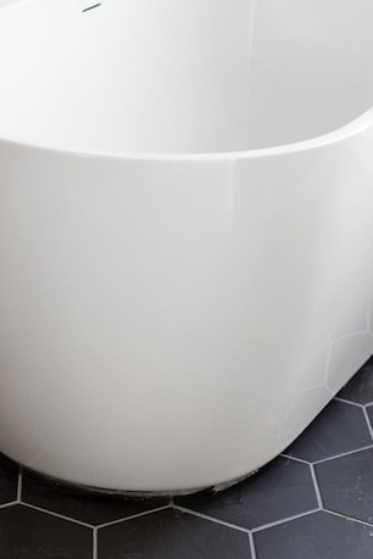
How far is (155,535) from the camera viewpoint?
1.98m

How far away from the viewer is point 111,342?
1.82m

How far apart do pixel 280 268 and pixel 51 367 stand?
386 mm

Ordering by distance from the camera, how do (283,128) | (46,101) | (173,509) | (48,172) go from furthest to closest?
(283,128)
(46,101)
(173,509)
(48,172)

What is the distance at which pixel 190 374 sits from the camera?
1.88 m

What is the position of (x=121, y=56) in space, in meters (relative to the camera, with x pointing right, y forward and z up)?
(-0.14, 2.61, 0.49)

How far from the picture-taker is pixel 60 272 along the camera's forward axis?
1.76m

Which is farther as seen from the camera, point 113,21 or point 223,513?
point 113,21

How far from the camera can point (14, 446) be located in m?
2.05

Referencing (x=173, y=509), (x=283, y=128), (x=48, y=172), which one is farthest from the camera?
(x=283, y=128)

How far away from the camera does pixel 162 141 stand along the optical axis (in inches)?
109

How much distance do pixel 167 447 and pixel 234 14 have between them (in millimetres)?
1414

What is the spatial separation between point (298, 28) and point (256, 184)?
1.43 meters

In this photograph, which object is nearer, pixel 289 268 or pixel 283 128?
pixel 289 268

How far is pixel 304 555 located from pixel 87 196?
707 mm

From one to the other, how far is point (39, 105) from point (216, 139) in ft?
2.18

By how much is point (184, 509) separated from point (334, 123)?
4.30 ft

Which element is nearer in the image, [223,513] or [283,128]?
[223,513]

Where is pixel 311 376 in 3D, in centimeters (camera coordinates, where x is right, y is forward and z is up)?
(21, 207, -17)

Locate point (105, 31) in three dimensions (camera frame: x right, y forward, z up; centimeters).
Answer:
(-17, 254, 53)

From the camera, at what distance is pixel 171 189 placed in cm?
169

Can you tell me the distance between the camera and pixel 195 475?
203cm

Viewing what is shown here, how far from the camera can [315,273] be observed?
6.22ft
